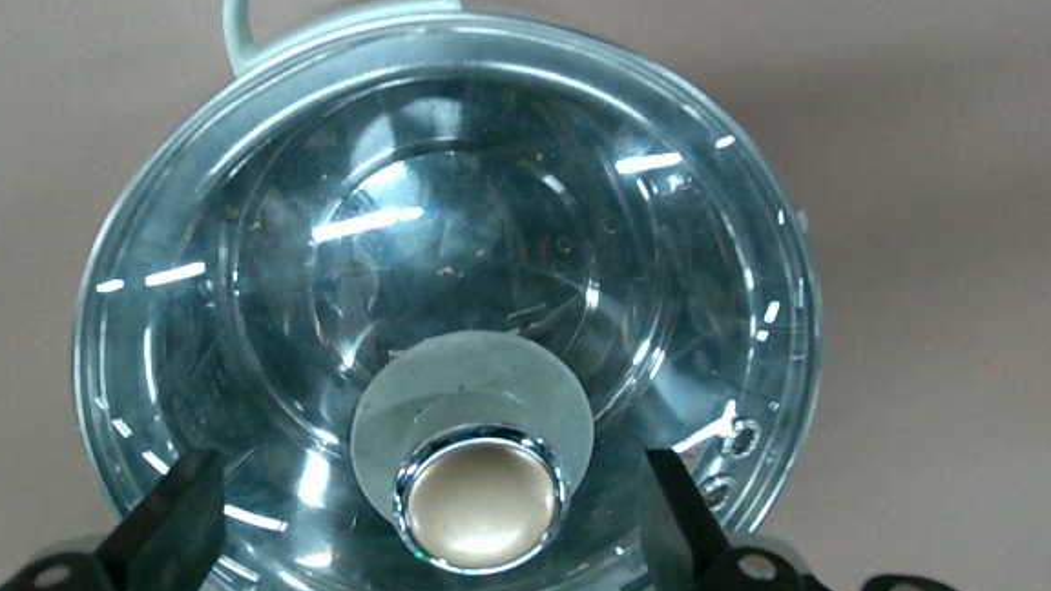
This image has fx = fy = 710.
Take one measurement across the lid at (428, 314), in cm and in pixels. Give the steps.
True span ≈ 23.3 cm
Edge pixels: (78, 318), (817, 311)
Span in the image = √((817 - 78)² + (318 - 311)²) = 739 px
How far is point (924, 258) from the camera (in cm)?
38.1
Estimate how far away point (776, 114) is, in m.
0.354
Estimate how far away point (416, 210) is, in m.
0.317
